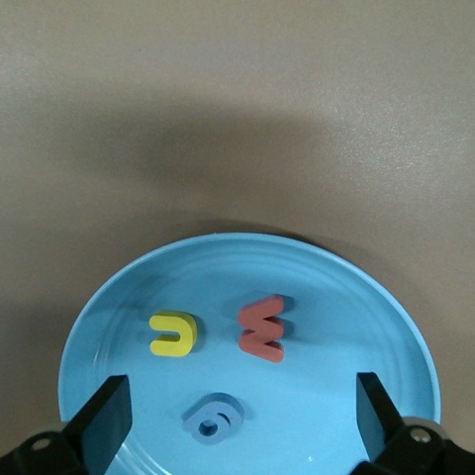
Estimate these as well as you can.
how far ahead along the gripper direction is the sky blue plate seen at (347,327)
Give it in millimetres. 39 millimetres
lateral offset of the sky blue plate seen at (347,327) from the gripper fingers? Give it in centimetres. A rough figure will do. 5 centimetres to the right
